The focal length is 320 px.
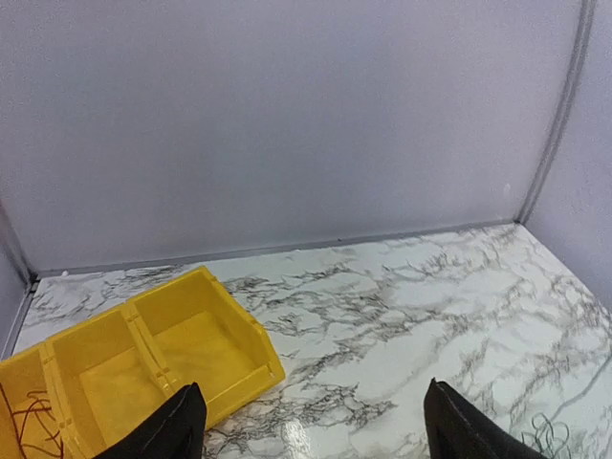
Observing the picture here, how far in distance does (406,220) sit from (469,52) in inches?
14.36

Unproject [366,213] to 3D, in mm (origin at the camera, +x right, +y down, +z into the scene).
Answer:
(107, -43, 623)

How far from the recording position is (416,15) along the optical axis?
41.6 centimetres

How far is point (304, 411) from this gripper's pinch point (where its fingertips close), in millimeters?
294

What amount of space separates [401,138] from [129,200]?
479mm

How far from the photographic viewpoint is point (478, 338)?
17.34 inches

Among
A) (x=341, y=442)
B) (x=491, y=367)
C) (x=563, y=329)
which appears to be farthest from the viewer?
(x=563, y=329)

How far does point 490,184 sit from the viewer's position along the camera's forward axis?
0.67m

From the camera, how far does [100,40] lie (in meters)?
0.32

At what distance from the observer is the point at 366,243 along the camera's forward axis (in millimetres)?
620

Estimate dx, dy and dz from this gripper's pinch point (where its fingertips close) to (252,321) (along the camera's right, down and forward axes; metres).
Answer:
(-0.068, 0.044, 0.261)

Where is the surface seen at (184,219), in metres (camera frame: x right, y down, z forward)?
(-0.219, -0.028, 0.523)

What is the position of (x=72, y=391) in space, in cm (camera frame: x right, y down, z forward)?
(-27.1, 17.6, 26.6)

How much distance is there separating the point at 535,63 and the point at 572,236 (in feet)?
1.38

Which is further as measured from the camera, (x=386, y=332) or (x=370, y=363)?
(x=386, y=332)

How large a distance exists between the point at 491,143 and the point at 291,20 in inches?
19.02

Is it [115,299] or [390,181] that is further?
[390,181]

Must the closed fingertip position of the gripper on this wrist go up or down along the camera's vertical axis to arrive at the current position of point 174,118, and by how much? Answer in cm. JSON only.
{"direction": "up", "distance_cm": 22.6}

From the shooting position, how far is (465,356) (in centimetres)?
41.3

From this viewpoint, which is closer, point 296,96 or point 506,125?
point 296,96

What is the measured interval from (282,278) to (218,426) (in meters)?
0.26

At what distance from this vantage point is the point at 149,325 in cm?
38.7

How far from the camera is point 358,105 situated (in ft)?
1.61

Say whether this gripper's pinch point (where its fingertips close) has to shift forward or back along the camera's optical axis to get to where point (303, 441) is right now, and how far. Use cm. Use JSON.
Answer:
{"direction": "forward", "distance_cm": 21.8}

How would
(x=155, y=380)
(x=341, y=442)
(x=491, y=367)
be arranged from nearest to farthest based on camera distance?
(x=155, y=380)
(x=341, y=442)
(x=491, y=367)

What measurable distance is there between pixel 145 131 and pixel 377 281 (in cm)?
44.2

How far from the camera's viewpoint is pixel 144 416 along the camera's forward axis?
12.06 inches
